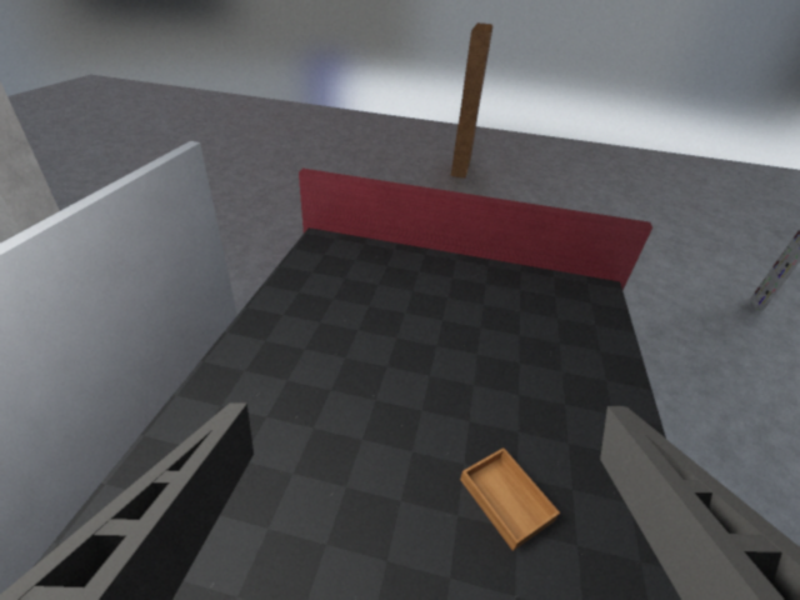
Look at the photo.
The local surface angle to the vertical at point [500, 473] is 90 degrees.
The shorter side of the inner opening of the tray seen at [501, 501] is 51 mm.
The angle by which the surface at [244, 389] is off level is 0 degrees.
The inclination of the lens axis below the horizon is 38 degrees.
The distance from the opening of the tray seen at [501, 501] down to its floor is 14 mm.
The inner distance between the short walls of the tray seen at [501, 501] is 76 mm.
